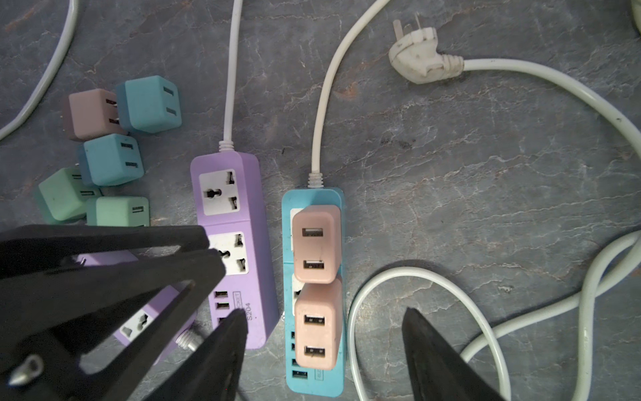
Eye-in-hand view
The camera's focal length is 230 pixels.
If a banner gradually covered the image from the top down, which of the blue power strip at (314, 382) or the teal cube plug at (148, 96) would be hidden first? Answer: the teal cube plug
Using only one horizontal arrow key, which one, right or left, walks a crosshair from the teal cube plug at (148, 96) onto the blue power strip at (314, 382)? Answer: right
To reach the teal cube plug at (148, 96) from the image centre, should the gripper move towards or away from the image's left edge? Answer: towards
